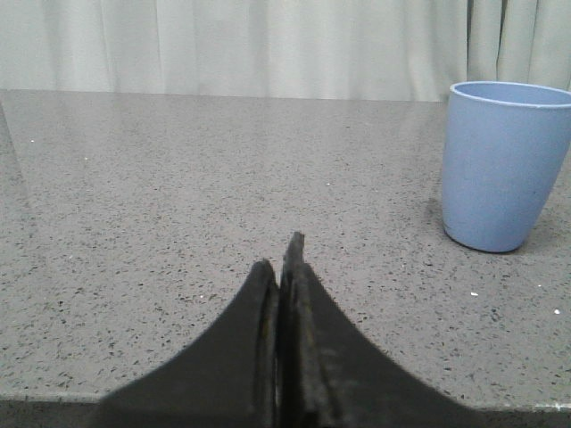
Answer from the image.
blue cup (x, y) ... (504, 164)
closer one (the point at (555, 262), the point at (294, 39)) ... The point at (555, 262).
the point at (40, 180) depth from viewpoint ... 16.0 in.
